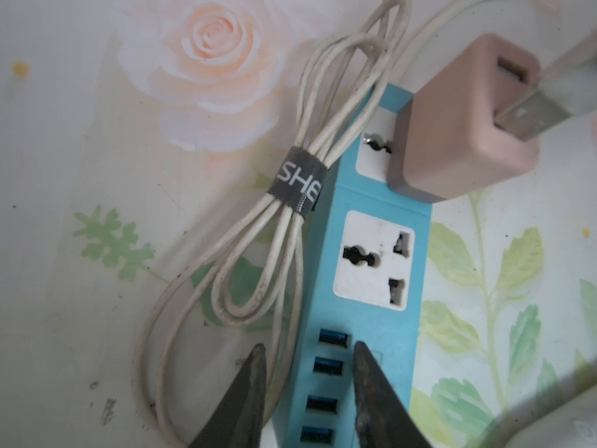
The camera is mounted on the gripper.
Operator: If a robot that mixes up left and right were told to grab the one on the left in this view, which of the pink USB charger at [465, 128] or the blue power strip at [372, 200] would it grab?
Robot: the pink USB charger
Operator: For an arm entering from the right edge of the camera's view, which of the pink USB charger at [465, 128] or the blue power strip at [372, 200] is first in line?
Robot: the pink USB charger
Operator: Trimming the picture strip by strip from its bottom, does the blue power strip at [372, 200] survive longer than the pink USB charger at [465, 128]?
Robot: no
